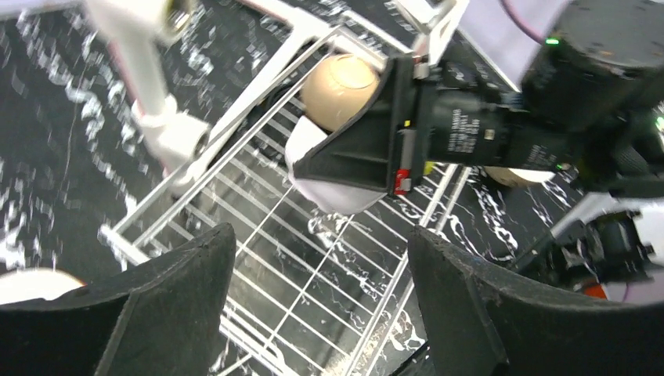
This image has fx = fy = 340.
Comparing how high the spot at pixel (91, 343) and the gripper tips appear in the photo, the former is lower.
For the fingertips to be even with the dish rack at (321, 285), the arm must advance 10 cm.
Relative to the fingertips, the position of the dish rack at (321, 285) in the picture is lower.
